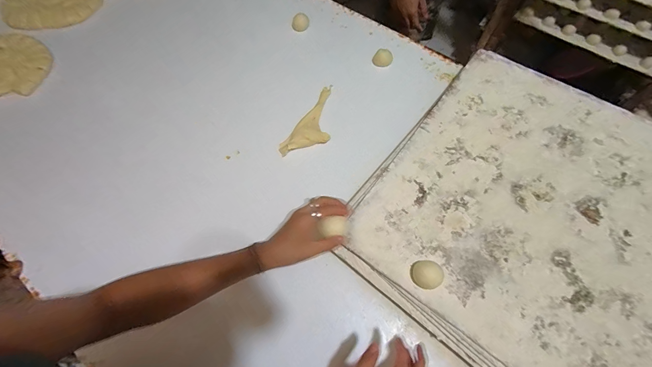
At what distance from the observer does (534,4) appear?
124.3cm

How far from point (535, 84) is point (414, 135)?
30.9 centimetres

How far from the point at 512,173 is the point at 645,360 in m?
0.329

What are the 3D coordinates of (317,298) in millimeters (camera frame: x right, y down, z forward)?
(-16, 211, 525)

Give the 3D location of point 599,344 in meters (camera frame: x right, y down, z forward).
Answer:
(0.417, 0.245, 0.435)

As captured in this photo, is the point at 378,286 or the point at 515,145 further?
the point at 515,145

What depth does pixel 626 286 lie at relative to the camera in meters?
0.465

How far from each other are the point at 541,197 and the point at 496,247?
137 millimetres

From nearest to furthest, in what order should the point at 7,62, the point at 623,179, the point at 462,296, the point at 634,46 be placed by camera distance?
1. the point at 462,296
2. the point at 623,179
3. the point at 7,62
4. the point at 634,46

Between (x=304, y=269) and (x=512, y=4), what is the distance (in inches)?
57.42

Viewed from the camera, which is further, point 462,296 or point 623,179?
point 623,179

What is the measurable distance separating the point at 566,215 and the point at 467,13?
82.75 inches

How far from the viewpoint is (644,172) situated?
54.2 cm

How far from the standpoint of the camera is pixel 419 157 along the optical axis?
0.576 meters

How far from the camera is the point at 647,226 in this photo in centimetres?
50.2

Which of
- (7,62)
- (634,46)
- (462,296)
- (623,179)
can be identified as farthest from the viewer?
(634,46)

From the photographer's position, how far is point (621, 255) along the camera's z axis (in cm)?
48.6

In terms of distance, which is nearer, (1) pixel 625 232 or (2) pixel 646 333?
(2) pixel 646 333

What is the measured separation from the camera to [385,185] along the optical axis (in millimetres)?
553

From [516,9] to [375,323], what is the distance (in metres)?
1.479

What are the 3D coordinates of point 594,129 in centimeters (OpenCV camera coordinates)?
(55.1, -11.0, 58.6)

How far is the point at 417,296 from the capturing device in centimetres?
47.5

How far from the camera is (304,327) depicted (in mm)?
505
